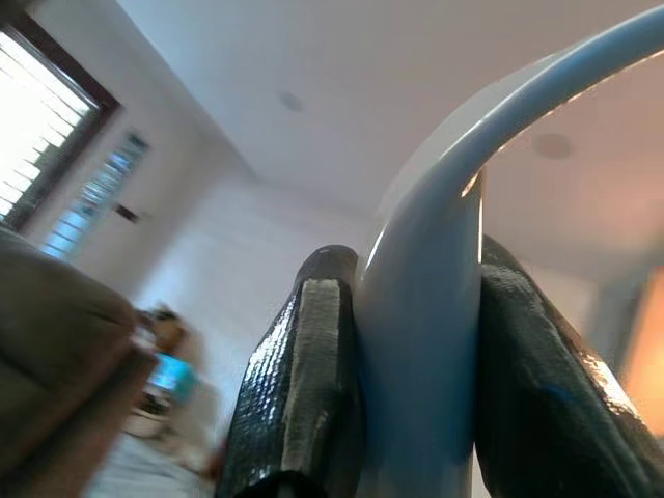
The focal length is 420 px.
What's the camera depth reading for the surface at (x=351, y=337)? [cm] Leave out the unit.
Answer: 6.3
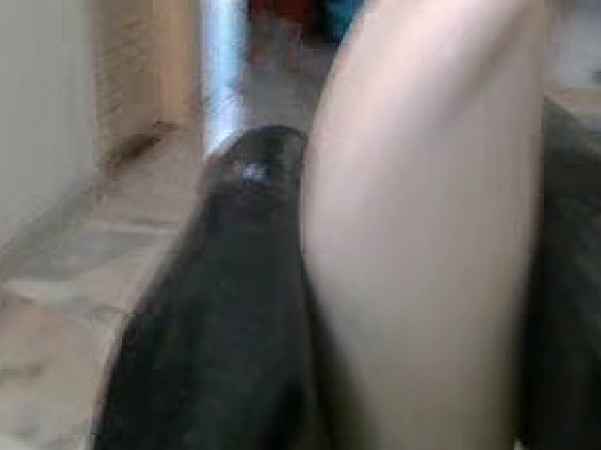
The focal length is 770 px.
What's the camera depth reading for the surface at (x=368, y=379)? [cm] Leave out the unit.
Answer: 6.7
